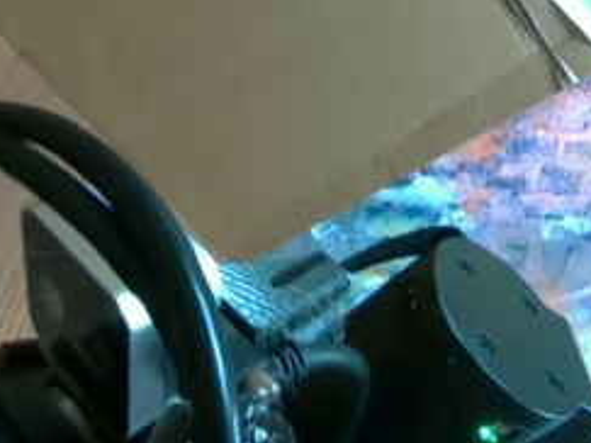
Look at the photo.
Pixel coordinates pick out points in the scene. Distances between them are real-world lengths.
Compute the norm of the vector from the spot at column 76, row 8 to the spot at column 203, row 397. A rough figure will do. 77 cm
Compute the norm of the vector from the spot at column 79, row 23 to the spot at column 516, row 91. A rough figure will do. 47 cm
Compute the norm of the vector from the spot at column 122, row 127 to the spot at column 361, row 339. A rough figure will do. 69 cm
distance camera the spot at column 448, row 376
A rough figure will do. 21 cm
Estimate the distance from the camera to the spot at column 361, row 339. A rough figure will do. 22 cm
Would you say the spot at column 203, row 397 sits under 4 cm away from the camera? no
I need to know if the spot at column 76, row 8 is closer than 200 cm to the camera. yes
